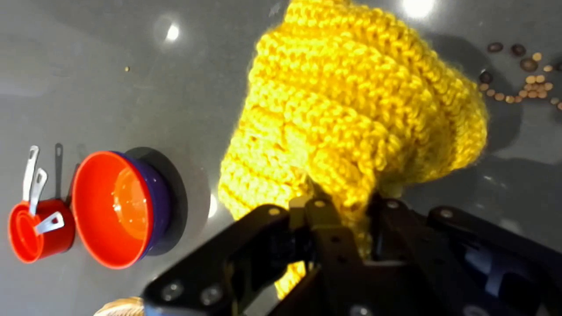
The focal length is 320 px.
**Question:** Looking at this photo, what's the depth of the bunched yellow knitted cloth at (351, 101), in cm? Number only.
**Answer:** 13.7

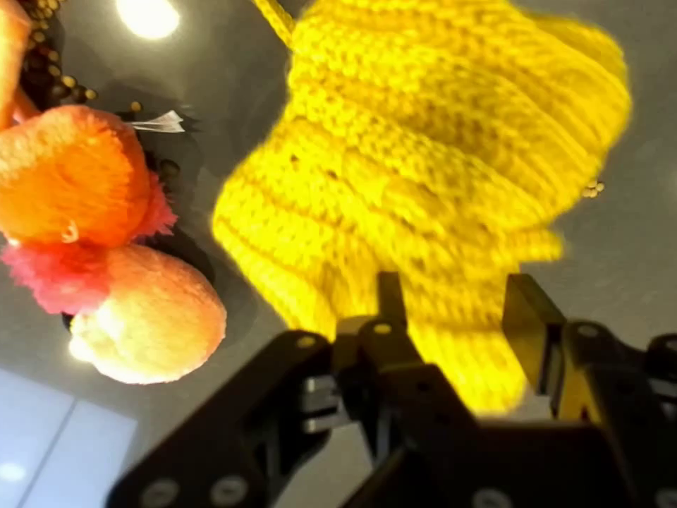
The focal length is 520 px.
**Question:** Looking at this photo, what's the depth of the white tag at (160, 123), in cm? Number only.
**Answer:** 30.0

